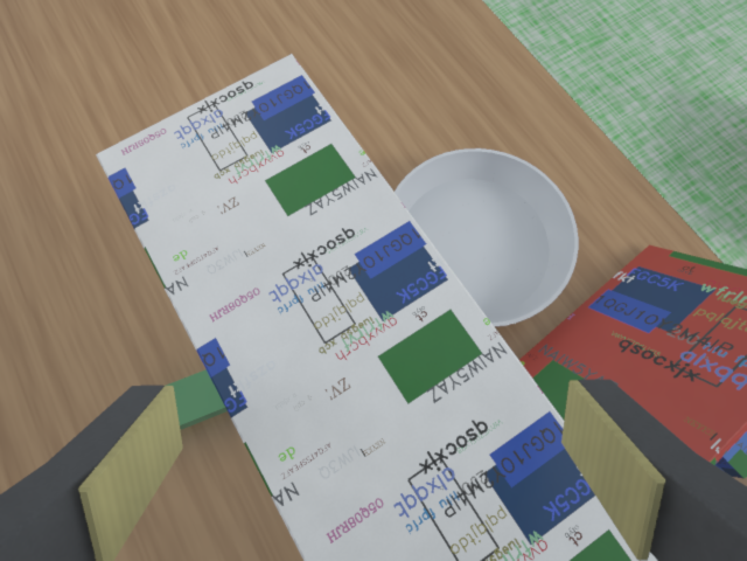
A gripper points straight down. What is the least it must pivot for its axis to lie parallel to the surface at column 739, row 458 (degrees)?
about 90 degrees
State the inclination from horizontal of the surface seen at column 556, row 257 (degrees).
about 58 degrees
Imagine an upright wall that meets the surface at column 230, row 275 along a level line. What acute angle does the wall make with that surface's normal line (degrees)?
about 0 degrees
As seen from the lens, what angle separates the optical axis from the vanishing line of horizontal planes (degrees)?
about 72 degrees
